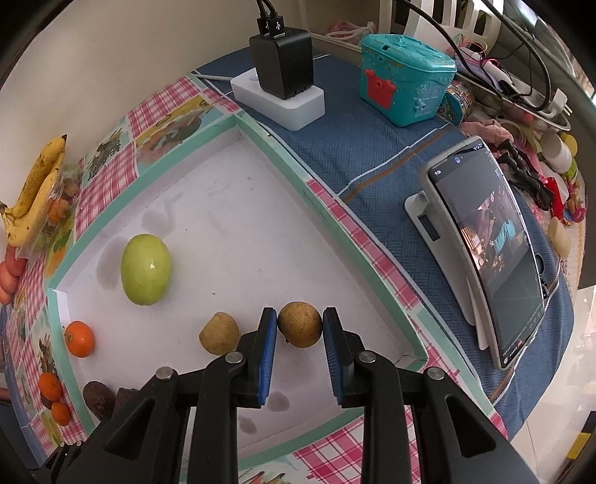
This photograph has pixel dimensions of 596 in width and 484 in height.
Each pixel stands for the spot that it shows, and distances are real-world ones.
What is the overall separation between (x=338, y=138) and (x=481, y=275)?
16.0 cm

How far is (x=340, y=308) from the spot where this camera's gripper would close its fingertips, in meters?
0.028

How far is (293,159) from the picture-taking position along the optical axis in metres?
0.178

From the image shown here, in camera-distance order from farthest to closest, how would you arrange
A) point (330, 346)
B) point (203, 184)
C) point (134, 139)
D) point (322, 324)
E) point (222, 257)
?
point (134, 139) → point (203, 184) → point (222, 257) → point (322, 324) → point (330, 346)

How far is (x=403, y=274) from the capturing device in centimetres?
14.3

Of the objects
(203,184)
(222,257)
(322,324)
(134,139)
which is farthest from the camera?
(134,139)

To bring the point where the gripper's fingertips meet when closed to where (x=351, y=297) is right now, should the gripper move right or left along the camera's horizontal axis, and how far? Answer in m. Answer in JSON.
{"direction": "right", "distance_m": 0.033}

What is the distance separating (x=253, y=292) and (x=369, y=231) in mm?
89

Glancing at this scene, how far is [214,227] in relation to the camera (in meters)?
0.163

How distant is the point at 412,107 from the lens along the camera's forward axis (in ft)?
0.528

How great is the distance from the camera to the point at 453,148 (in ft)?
0.341

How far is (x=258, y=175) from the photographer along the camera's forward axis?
0.172 metres

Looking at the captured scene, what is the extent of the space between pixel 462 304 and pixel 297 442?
13.8 centimetres

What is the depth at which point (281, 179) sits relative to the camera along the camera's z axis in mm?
160

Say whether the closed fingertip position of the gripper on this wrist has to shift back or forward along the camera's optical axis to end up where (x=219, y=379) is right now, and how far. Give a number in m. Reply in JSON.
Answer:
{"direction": "back", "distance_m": 0.065}

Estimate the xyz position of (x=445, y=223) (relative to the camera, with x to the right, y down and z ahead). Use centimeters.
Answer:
(8.4, -1.8, 10.8)

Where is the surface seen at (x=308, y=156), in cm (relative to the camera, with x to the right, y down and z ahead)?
(1.0, -8.4, 17.9)

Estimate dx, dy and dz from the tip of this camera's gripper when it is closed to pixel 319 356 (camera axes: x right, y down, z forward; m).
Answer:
(0.012, 0.025, 0.002)

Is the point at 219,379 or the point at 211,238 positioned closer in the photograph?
the point at 219,379

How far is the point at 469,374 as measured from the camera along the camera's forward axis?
0.112m

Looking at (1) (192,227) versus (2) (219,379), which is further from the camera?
(1) (192,227)

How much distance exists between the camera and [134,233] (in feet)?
0.561

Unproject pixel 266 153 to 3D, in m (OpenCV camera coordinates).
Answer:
(-0.023, -0.077, 0.159)

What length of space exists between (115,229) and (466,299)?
30.5cm

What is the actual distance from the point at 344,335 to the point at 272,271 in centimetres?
7.2

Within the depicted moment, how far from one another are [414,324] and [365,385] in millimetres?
84
